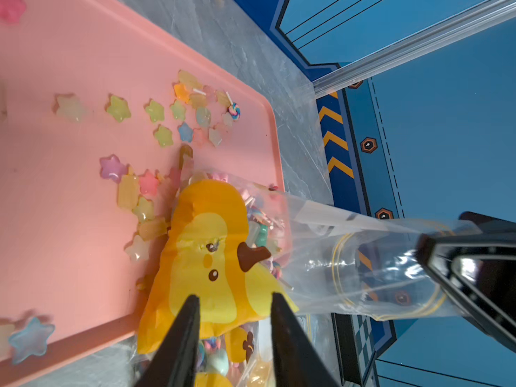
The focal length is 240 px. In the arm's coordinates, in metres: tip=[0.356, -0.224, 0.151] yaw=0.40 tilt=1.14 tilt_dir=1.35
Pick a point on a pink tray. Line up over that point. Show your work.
Pink tray: at (27, 231)
Where the gripper would land: (93, 290)
Error right in the picture ≈ -0.047 m
Error up in the picture ≈ 0.034 m
Picture right, in the arm's axes = (cos(yaw), sin(yaw)) = (cos(0.40), sin(0.40)) = (0.921, 0.389)
Picture up, in the arm's axes = (-sin(yaw), cos(yaw)) = (-0.389, 0.921)
Move = error right × picture right + error up × picture up = -0.047 × (0.921, 0.389) + 0.034 × (-0.389, 0.921) = (-0.057, 0.013) m
New position = tip + move = (0.356, -0.224) + (-0.057, 0.013) = (0.299, -0.211) m
Distance to move = √((-0.057)² + 0.013²) = 0.058 m
Lined up before the move (within 0.02 m)? 0.058 ≥ 0.02, so no
